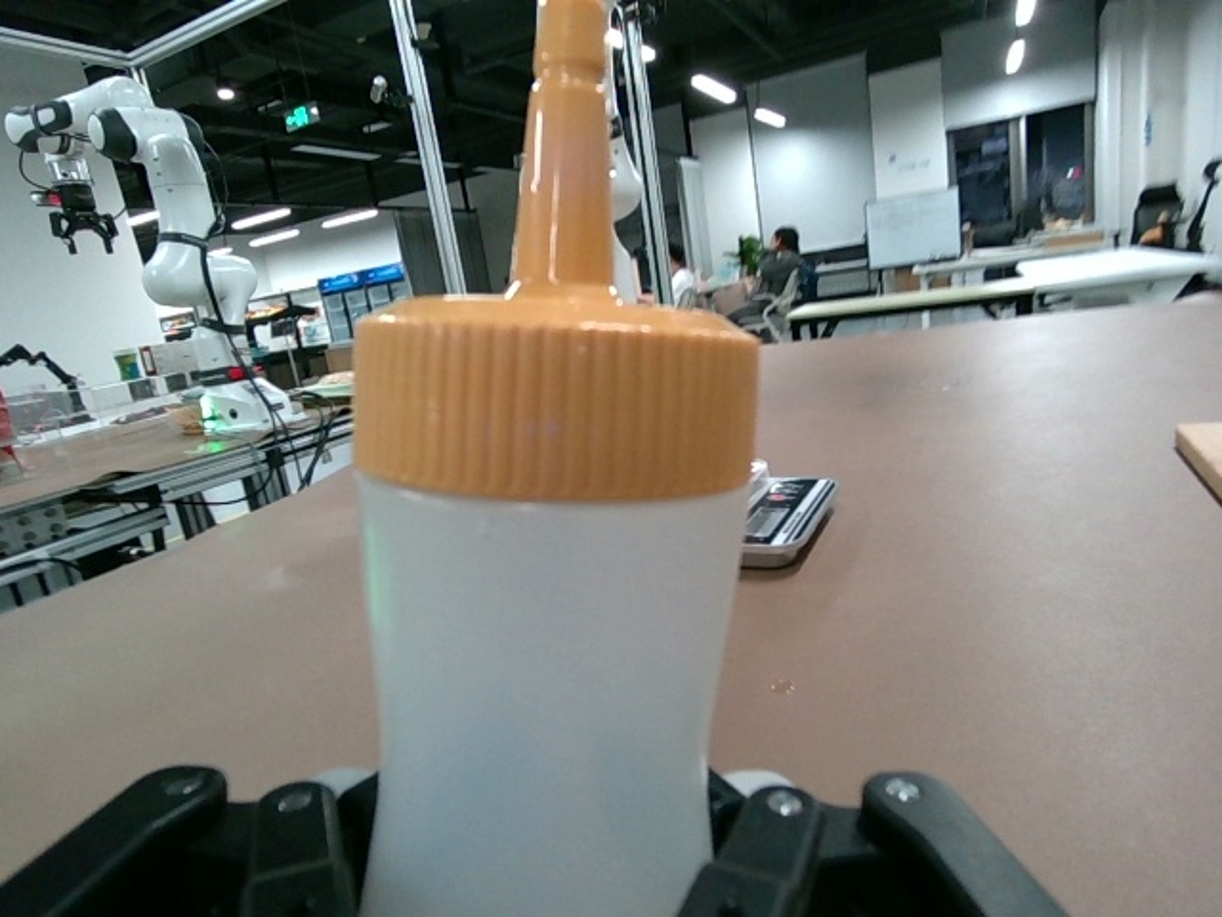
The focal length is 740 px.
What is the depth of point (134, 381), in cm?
204.9
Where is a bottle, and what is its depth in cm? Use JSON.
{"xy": [554, 430], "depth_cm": 7.1}
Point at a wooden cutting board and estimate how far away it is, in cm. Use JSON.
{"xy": [1194, 449], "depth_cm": 53.6}
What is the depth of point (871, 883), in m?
0.094
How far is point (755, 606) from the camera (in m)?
0.426
